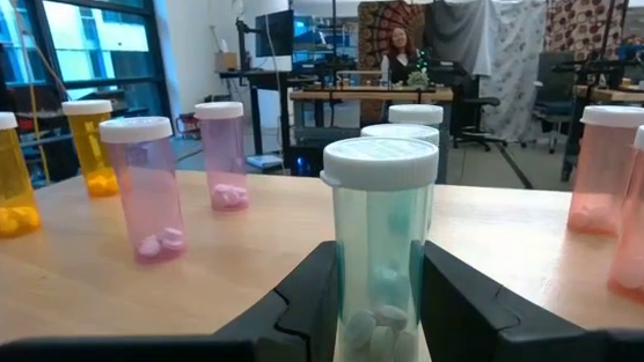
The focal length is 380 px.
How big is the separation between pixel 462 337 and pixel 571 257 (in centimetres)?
12.8

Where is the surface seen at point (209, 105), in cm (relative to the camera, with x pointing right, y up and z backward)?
(-6.3, 4.2, -21.5)

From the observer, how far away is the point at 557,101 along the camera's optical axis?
4.00 m

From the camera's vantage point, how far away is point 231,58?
11.211 feet

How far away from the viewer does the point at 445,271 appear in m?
0.08

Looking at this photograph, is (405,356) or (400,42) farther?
(400,42)

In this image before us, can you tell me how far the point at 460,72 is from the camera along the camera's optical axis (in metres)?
3.19

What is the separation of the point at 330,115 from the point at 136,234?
3.47 meters

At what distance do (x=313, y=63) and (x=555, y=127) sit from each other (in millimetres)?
2990

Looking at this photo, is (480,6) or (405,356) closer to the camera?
(405,356)

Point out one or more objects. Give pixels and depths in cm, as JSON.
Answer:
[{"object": "teal-green white-capped medicine bottle", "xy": [380, 261], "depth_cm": 8.8}]

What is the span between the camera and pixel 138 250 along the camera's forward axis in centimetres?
17.3

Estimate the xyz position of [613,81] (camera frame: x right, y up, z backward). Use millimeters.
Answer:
(2269, 778, -2783)

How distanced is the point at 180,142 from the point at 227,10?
69.52 inches

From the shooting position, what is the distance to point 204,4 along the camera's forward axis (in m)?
4.89

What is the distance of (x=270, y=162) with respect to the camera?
3.57 metres

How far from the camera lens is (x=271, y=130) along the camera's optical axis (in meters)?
4.14
